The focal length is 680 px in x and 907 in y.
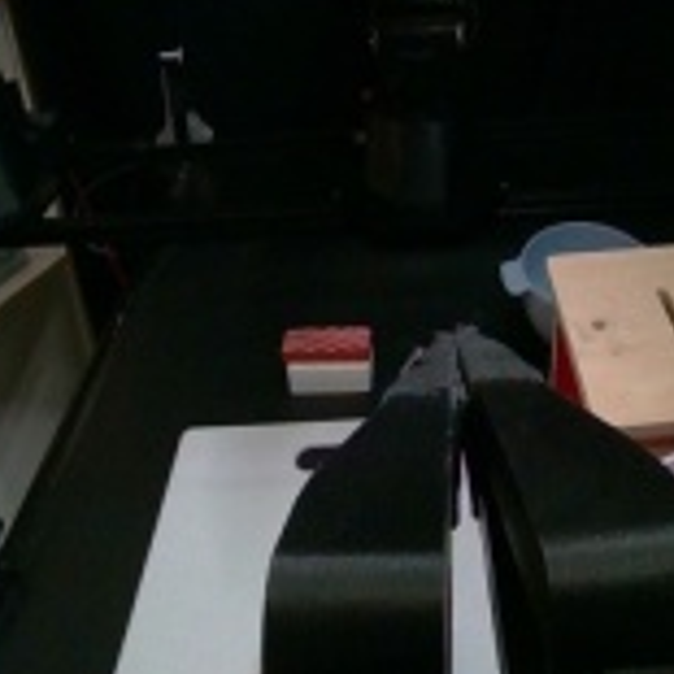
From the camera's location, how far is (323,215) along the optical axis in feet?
2.50

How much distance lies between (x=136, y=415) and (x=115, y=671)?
0.611 ft

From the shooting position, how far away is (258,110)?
37.47 inches

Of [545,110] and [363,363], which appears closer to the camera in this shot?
[363,363]

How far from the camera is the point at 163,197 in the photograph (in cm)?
84.1

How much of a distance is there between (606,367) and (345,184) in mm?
468

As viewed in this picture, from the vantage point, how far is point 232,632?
0.44 metres

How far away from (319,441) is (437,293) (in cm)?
18.7

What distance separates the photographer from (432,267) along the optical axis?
694 mm

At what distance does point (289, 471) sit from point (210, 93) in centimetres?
54.8

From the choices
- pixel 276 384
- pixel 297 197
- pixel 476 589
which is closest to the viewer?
pixel 476 589

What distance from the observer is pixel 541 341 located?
600mm

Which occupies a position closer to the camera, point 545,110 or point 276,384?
point 276,384

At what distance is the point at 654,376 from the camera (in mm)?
401

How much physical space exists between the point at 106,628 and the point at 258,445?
146 millimetres

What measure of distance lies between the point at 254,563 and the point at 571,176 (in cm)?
53.8

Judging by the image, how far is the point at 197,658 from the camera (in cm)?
43.4

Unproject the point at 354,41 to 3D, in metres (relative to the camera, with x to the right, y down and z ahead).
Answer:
(0.024, -0.295, 0.897)

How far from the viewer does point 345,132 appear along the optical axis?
928 mm

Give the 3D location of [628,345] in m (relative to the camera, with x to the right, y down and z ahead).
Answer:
(0.188, 0.005, 0.421)

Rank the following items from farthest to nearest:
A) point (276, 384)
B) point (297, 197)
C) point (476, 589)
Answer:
point (297, 197) → point (276, 384) → point (476, 589)

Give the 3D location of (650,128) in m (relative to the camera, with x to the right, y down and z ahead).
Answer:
(0.428, -0.214, 0.874)

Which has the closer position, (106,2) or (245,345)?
(245,345)
